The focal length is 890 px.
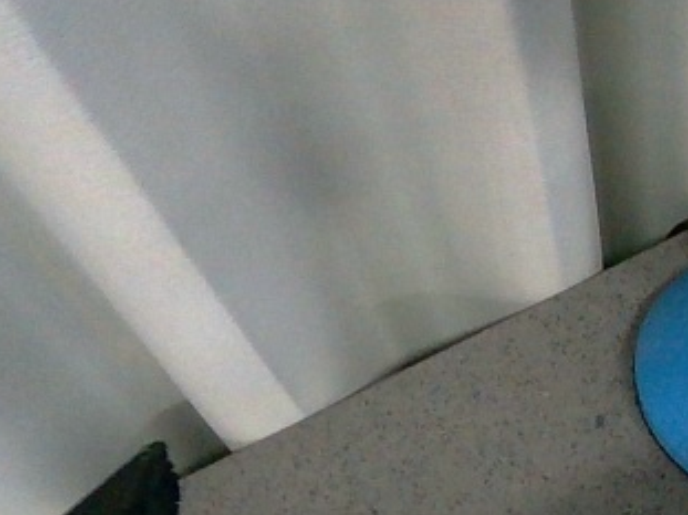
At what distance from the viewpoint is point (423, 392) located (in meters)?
0.434

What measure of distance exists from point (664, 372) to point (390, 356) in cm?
14.0

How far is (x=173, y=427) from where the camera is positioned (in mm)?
441

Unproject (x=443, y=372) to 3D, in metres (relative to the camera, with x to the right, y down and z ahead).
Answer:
(0.050, 0.058, 0.439)

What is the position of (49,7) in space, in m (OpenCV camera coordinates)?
(-0.086, -0.074, 0.268)

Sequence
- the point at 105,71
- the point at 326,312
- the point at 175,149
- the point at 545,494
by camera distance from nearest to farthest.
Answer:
the point at 105,71
the point at 175,149
the point at 545,494
the point at 326,312

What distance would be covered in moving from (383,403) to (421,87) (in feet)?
0.525

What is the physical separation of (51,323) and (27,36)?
0.475 ft

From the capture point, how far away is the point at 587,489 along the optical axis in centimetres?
37.3

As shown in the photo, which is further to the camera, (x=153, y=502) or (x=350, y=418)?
(x=350, y=418)

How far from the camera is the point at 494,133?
373mm

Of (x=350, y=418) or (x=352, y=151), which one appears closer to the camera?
(x=352, y=151)

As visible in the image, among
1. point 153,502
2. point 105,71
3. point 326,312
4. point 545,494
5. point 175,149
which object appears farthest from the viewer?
point 326,312

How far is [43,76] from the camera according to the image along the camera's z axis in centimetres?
27.8

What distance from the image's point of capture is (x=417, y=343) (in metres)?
0.461

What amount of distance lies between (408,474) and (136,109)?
20.6cm

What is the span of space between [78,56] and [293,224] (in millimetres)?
127

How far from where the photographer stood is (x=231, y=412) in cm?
43.0

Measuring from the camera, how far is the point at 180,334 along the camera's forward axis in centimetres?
38.1

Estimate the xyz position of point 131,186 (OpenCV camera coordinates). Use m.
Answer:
(-0.074, -0.024, 0.315)

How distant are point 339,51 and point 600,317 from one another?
0.190m

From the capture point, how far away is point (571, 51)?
0.362 metres

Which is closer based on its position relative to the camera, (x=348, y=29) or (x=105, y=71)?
(x=105, y=71)
